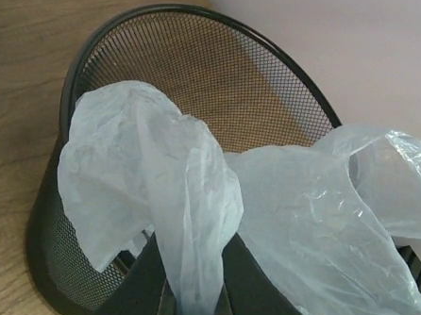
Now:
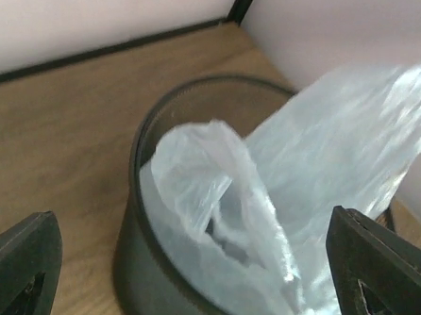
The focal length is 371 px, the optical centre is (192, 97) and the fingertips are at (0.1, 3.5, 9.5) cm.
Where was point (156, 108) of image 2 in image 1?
[95, 39]
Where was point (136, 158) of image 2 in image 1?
[71, 92]
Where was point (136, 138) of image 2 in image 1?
[72, 70]
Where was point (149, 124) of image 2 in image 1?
[88, 55]
